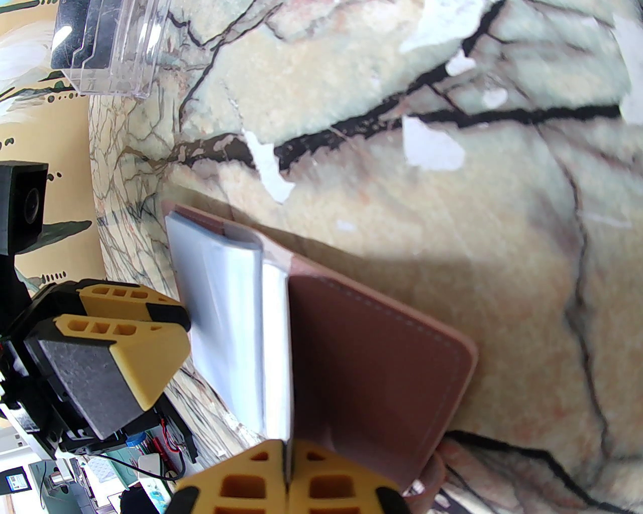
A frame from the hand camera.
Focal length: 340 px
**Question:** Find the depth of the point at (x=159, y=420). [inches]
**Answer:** 14.7 inches

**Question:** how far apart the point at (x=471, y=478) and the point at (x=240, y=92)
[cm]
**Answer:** 14.5 centimetres

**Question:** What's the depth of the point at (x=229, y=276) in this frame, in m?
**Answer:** 0.129 metres

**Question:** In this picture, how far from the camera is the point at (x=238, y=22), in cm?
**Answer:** 9.9 centimetres

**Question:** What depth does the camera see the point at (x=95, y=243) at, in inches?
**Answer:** 22.4 inches

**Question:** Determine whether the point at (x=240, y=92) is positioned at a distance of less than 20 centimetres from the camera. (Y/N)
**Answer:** Y

